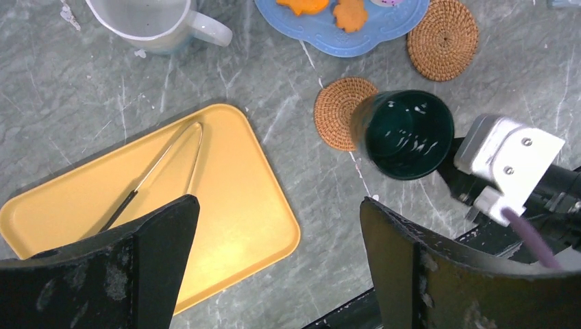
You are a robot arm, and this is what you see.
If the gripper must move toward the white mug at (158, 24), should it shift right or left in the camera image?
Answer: left
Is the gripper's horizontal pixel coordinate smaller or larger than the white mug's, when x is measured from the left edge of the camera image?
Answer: larger
